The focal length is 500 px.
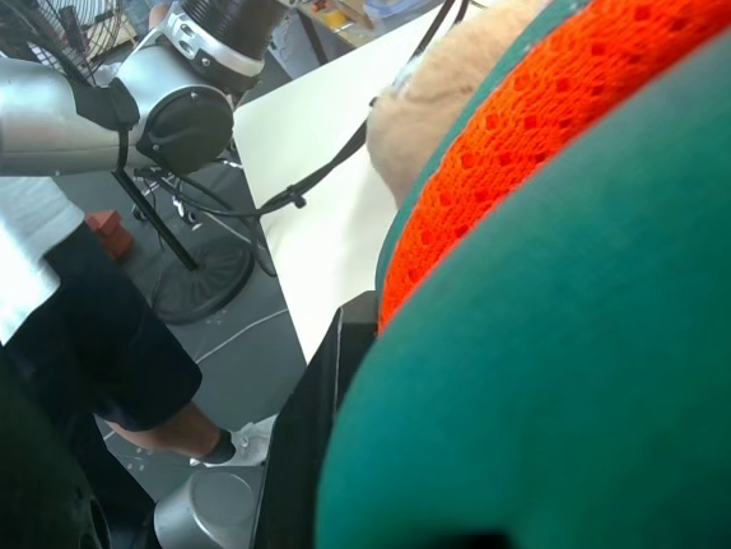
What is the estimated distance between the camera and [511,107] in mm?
60

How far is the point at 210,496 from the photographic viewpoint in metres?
0.410

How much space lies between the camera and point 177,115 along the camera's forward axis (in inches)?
12.44

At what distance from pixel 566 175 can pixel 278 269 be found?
36.6cm

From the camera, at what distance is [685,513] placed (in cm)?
5.6

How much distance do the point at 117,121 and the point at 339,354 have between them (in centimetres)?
29.4

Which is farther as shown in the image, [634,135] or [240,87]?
[240,87]

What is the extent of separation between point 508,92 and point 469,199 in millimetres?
14

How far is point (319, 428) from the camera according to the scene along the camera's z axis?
69mm

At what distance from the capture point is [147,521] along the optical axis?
41.6 cm

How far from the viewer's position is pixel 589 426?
2.15 inches

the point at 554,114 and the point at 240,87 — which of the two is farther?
the point at 240,87

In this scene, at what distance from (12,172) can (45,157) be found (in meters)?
0.021

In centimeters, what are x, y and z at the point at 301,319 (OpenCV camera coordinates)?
(-4.6, 3.2, 35.8)

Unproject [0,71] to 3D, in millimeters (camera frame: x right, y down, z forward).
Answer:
(-199, -111, 271)

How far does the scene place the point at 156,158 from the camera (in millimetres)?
328

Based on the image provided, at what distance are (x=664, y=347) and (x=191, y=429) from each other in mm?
979

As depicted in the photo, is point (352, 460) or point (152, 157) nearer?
point (352, 460)

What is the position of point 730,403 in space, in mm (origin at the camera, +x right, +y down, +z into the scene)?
(38, 13, 52)

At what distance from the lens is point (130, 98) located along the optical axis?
30.9cm

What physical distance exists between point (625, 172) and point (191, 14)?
0.326 metres
